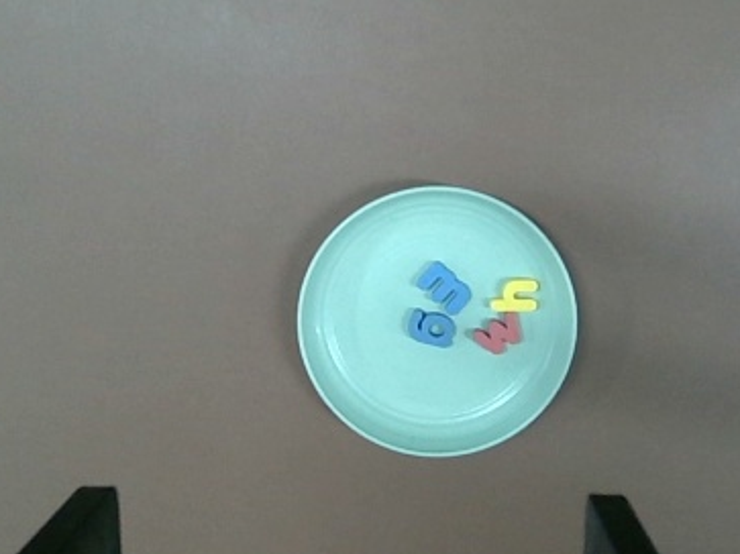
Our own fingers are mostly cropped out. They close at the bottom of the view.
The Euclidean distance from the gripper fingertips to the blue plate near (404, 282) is 42.0 cm.
